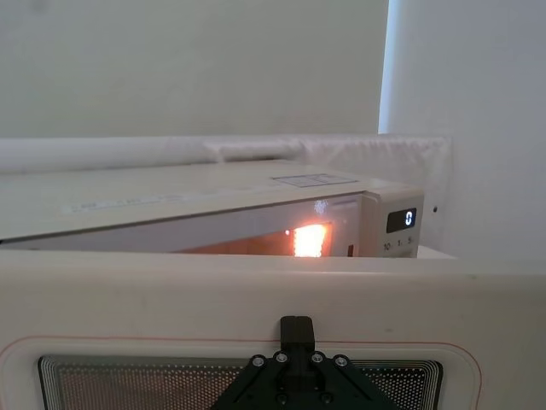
Query: Which object lies further away from the lens, pixel (x=414, y=291) or pixel (x=333, y=104)?
Result: pixel (x=333, y=104)
Query: Looking at this photo, what's the depth of pixel (x=75, y=71)? [mm] Roughly is fine.
Result: ~515 mm
Query: Is the separation between pixel (x=227, y=28) and the camera under 1000 mm? (yes/no)
Result: yes
Query: How long would a straight line from pixel (x=333, y=104) to pixel (x=414, y=291) be? [mm] Roughly is fine.
Result: ~770 mm
Query: Find the distance between pixel (x=376, y=153) and the camera. [mm] Roughly is fine.
Result: ~786 mm
